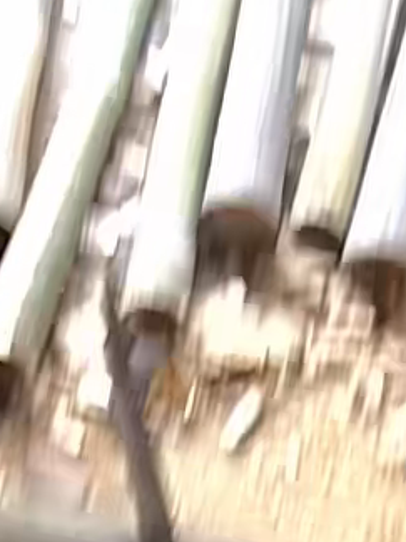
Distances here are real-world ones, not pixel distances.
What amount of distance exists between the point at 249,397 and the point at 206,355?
0.053 meters

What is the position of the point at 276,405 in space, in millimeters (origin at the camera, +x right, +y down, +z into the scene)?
(63, 117, 859)

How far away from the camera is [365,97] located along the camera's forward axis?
1.041 metres

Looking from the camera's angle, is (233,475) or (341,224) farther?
(341,224)

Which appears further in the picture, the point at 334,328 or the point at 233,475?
the point at 334,328

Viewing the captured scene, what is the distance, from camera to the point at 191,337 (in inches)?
34.51

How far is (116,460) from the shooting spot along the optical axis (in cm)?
83.4

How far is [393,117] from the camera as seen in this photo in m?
1.016

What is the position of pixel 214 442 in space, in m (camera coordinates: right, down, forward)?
(0.010, 0.146, 0.838)

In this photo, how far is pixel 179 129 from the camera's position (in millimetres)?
1014

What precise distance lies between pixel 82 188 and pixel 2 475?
1.000ft

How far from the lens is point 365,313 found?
2.995 feet

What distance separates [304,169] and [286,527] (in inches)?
14.12

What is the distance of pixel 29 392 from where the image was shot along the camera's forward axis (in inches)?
33.37

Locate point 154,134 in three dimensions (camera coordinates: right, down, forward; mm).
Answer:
(-51, -139, 1020)

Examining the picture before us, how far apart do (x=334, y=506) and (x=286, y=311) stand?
7.47 inches

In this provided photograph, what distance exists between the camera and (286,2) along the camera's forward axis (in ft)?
3.563

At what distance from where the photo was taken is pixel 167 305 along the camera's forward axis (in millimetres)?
855

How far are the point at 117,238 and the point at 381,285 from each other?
0.250 meters

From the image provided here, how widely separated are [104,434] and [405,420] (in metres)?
0.259
